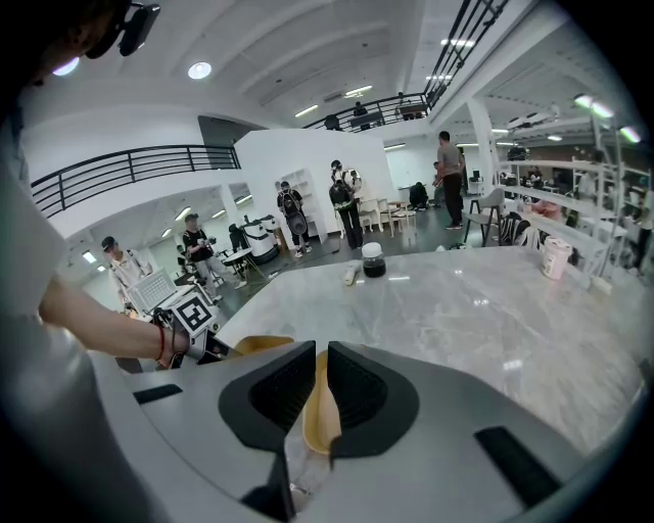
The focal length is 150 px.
the surface at (264, 143) observed depth: 3.3 metres
closer: the surface at (293, 273) or the dark jar @ (374, 260): The dark jar @ (374, 260)
the surface at (345, 123) depth value: 3.8 metres
the surface at (360, 209) camera range: 3.3 metres
